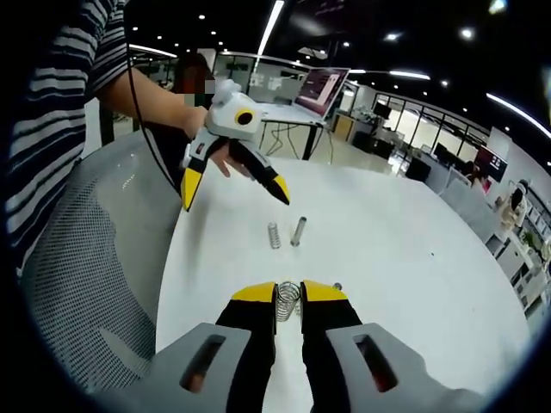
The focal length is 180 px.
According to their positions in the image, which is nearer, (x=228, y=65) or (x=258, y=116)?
(x=258, y=116)

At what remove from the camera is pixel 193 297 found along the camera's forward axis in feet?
0.636

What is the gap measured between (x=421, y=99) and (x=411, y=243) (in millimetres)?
5804

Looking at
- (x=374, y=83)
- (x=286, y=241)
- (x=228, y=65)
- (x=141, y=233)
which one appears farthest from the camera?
(x=374, y=83)

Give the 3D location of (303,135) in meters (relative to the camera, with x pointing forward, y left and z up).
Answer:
(3.667, -0.443, 1.450)

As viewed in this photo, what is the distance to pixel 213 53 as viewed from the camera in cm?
368.6

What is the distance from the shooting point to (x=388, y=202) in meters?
0.544

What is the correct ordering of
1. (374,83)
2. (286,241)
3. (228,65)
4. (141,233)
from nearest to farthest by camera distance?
(141,233), (286,241), (228,65), (374,83)

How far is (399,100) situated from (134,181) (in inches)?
256.10

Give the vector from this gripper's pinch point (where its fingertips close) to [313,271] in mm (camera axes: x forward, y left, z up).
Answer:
(147, -45, -45)

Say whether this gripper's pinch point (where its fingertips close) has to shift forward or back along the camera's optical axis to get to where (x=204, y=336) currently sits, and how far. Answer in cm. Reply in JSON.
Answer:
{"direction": "back", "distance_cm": 7.7}

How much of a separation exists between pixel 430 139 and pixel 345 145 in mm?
2536

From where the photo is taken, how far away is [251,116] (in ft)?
0.773

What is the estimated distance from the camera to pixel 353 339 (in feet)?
0.162

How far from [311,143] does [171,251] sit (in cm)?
81.4

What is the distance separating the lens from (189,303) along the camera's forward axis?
0.609ft

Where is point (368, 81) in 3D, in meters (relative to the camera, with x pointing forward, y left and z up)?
(4.526, -2.815, 4.042)

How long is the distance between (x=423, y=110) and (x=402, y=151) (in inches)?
59.83

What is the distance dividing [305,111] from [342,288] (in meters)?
0.719

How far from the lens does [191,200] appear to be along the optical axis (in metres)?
0.181

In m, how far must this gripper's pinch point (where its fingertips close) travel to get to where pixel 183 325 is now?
0.152

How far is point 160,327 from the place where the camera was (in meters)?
0.144

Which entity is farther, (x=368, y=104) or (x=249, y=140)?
(x=368, y=104)

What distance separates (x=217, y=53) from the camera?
375.9cm

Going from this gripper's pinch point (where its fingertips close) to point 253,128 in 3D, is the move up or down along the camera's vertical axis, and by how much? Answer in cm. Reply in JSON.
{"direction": "up", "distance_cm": 17.5}

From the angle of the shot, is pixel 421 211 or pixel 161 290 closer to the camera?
pixel 161 290

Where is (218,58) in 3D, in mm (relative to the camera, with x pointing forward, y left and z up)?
(3835, 1891, 4291)
